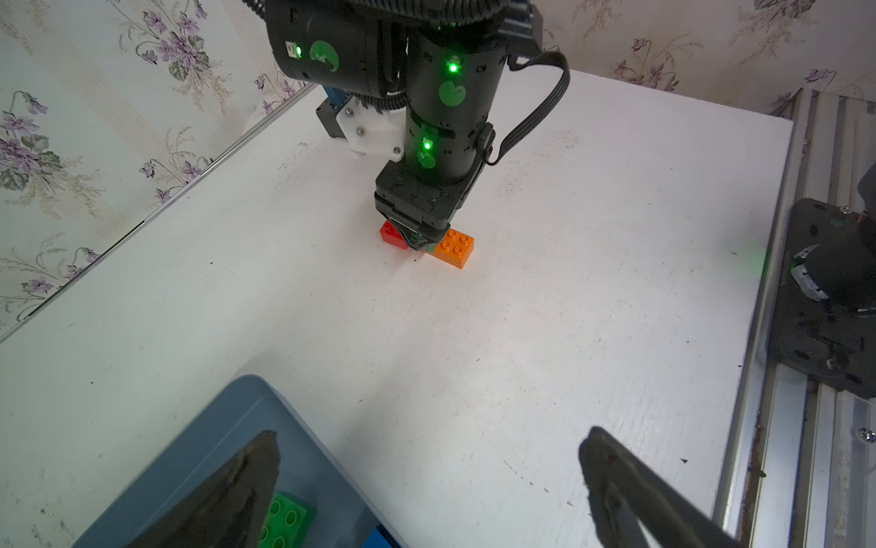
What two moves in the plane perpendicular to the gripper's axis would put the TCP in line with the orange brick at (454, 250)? 24 mm to the right, 49 mm down
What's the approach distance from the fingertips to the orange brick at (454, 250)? roughly 253 mm
